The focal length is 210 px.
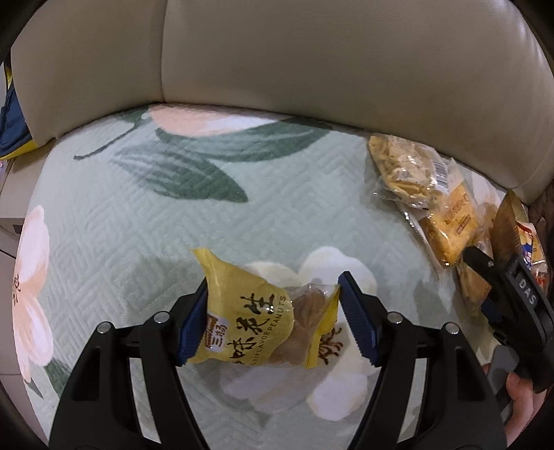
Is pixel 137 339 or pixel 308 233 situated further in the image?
pixel 308 233

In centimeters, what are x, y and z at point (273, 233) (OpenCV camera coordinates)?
(-0.3, 0.4, 15.8)

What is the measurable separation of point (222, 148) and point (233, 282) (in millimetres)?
132

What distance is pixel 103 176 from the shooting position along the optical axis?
0.481 feet

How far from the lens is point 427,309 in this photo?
159 mm

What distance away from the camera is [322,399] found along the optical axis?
4.67 inches

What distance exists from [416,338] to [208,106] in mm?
258

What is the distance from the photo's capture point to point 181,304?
0.286ft

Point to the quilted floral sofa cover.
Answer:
(139, 235)

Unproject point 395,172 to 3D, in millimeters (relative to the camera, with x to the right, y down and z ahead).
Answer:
(111, -51, 176)

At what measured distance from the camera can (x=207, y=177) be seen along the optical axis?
0.165m

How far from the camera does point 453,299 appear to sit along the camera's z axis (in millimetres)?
168

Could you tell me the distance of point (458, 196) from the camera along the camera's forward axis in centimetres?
19.7

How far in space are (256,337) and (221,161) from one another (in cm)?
14.1

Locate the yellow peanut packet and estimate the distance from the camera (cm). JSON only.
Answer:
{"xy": [256, 318], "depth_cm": 9.4}

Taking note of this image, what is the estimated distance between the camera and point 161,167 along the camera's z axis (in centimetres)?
16.3

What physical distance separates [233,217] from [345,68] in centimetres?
16.6

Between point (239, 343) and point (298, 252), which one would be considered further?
point (298, 252)

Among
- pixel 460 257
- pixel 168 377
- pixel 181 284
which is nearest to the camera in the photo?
pixel 168 377
